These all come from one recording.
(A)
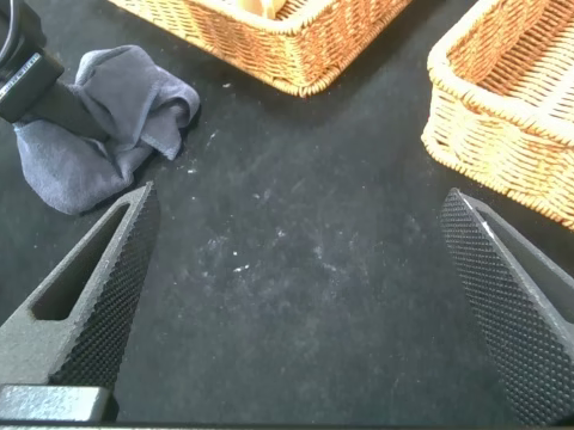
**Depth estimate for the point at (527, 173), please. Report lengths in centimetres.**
21.6 cm

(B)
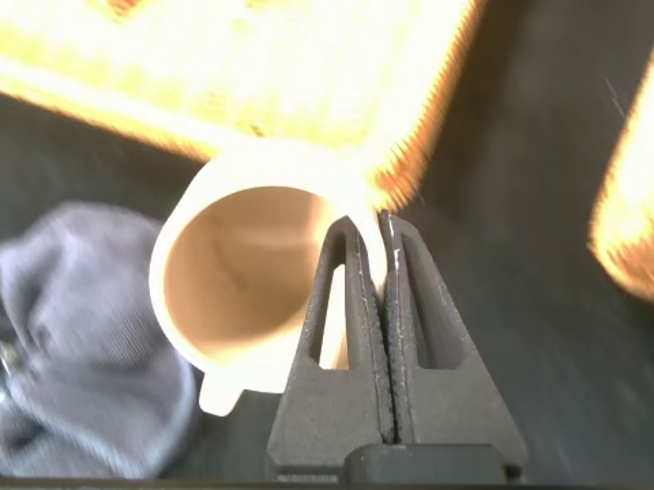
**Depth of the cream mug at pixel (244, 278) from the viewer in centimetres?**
13.4 cm

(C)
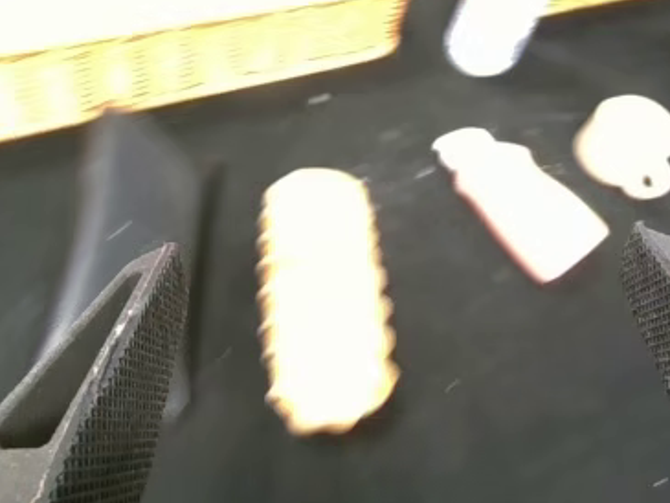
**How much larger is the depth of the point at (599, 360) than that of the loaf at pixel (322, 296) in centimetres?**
5.3 cm

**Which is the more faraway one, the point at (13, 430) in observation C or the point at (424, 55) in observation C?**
the point at (424, 55) in observation C

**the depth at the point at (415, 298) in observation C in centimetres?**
35.3 cm

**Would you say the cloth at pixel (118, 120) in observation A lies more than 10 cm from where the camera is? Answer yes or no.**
yes

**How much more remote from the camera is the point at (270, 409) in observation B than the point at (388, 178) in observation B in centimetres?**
3.5 cm

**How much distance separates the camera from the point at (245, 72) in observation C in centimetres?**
39.7 cm

